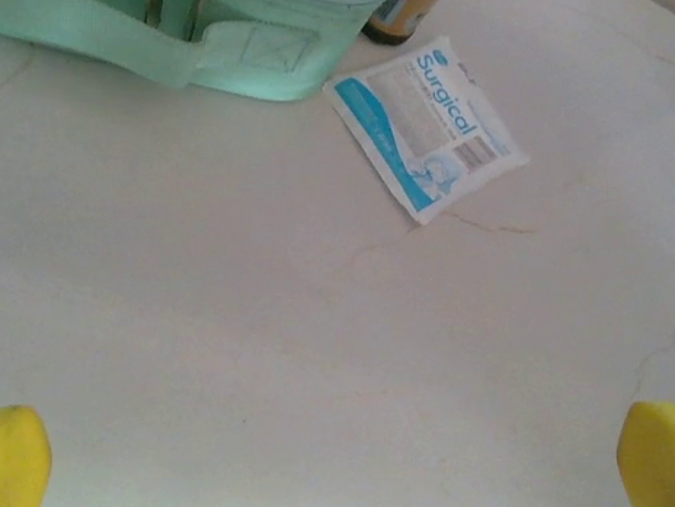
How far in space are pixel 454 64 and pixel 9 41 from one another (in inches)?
9.90

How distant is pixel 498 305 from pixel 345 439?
0.382ft

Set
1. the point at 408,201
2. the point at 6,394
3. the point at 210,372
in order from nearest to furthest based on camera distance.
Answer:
the point at 6,394 → the point at 210,372 → the point at 408,201

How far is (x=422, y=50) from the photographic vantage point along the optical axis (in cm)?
35.2

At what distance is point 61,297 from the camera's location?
9.09 inches

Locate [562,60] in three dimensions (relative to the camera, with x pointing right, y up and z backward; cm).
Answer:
(16.5, 14.1, -41.4)

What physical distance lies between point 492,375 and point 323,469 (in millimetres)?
105

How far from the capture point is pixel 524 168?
36.2 centimetres

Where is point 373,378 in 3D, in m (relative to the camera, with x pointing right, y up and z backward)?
(0.017, -0.059, -0.275)

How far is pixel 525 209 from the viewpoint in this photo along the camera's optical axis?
35.1cm

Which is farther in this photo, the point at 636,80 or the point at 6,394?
the point at 636,80

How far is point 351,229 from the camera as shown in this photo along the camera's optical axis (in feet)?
0.972

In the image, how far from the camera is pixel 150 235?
253mm

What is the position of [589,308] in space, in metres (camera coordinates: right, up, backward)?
(0.150, -0.032, -0.346)

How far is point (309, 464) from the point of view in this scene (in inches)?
9.86

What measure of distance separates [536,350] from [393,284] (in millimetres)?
91

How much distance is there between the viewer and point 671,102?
1.489 feet

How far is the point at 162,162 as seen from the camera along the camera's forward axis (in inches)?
10.46

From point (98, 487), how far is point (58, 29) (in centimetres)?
18.2

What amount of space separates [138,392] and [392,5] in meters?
0.241

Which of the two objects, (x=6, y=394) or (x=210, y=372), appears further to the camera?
(x=210, y=372)

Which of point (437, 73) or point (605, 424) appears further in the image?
point (437, 73)

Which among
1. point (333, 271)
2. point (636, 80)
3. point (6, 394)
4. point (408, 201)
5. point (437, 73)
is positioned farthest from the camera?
point (636, 80)
